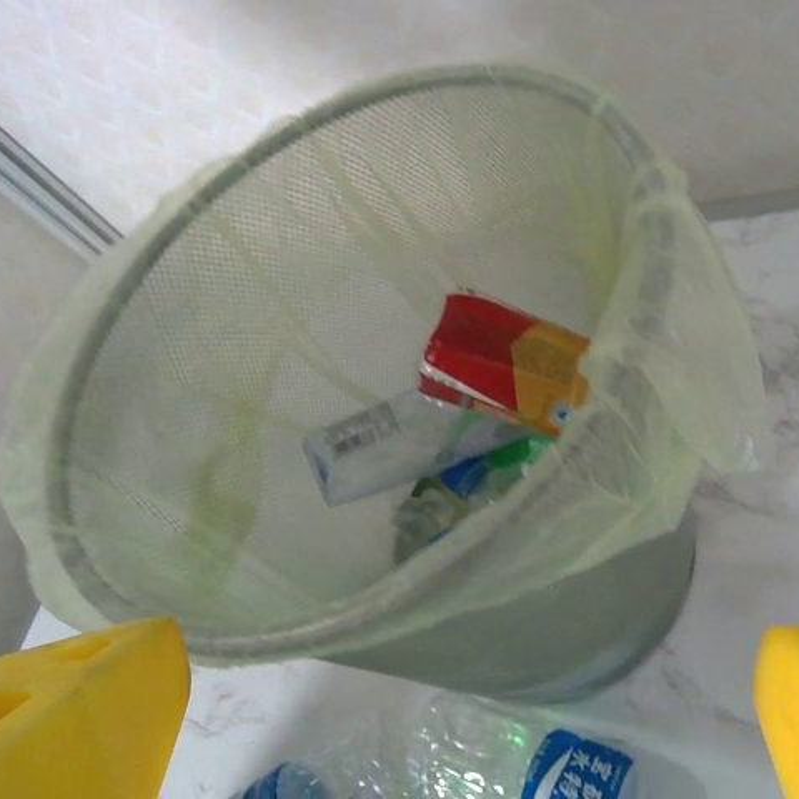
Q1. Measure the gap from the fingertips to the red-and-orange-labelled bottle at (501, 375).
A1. 25.1 centimeters

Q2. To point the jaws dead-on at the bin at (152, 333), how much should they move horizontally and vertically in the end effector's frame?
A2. left by 15.8 centimeters, down by 3.0 centimeters

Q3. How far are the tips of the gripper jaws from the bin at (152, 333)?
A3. 28.4 centimeters

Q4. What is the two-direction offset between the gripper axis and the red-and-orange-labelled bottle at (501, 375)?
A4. right by 1.4 centimeters, down by 5.5 centimeters

